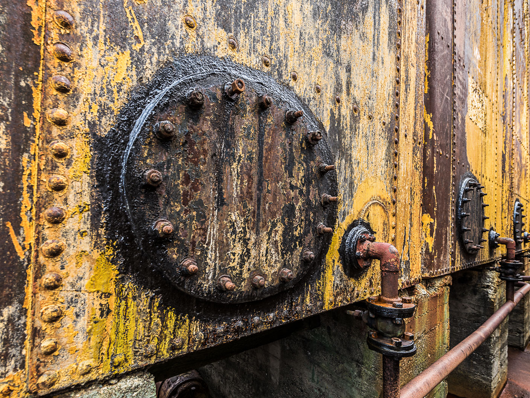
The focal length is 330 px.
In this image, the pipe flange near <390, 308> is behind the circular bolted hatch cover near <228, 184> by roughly 0.304 m.
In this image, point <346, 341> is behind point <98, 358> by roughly 0.827 m.
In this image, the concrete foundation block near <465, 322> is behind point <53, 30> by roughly 2.179 m.
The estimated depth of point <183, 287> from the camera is 0.675 m.
